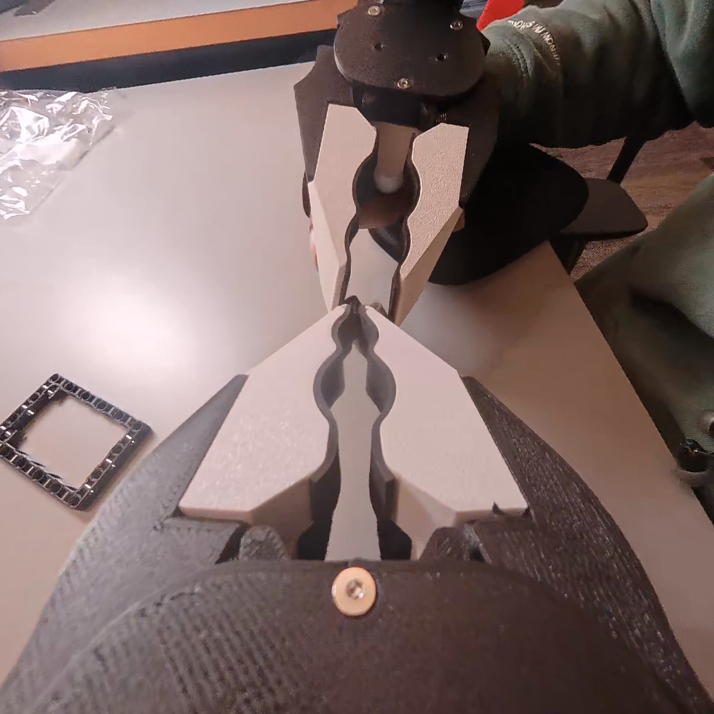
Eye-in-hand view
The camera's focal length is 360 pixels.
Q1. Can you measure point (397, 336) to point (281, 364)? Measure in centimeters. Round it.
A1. Around 4 centimetres, point to point.

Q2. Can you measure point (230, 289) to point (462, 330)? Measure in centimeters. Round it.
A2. Around 18 centimetres, point to point.

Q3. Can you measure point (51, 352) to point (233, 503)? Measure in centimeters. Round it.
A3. Around 29 centimetres, point to point.

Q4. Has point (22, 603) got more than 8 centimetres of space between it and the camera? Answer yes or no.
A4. Yes.

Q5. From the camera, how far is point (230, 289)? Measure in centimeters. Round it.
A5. About 29 centimetres.

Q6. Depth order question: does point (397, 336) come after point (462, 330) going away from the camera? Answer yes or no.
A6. No.

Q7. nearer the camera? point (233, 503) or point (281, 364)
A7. Looks like point (233, 503).

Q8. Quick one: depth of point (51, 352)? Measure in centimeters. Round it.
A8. About 27 centimetres.

